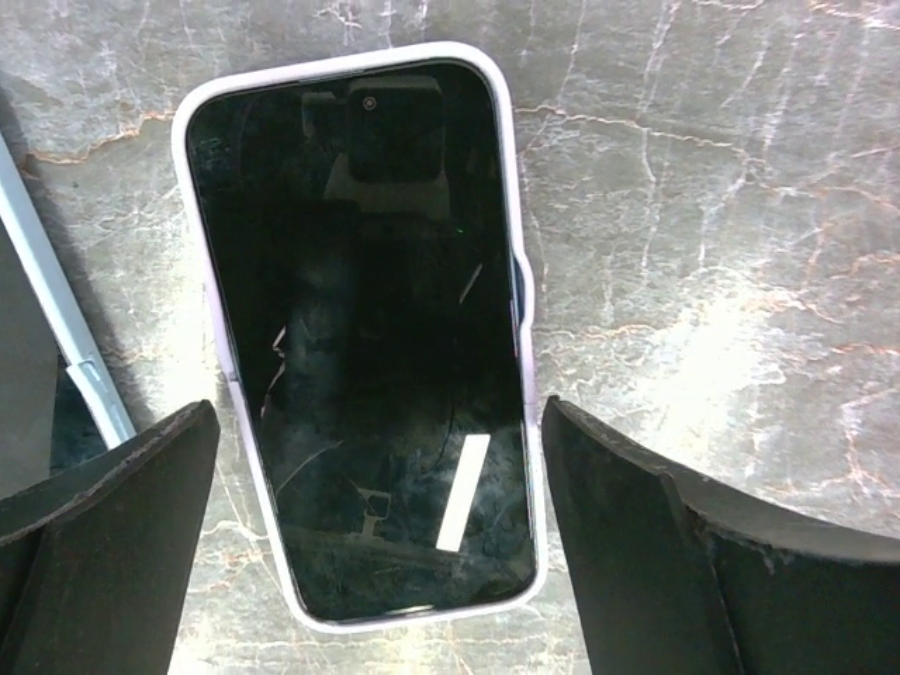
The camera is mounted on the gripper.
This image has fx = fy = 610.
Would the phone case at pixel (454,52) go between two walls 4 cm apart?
no

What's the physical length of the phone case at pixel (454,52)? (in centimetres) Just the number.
15.6

